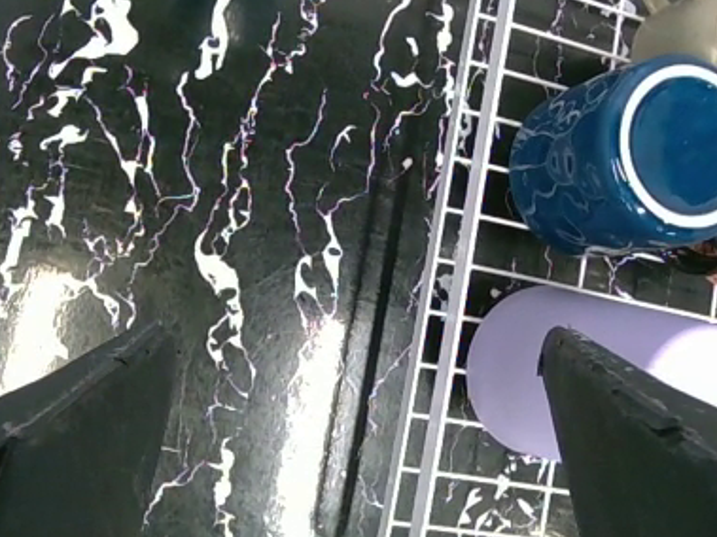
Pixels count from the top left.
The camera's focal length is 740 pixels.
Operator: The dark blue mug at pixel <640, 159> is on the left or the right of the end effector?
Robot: Right
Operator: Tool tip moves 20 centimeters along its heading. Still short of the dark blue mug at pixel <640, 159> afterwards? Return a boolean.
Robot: False
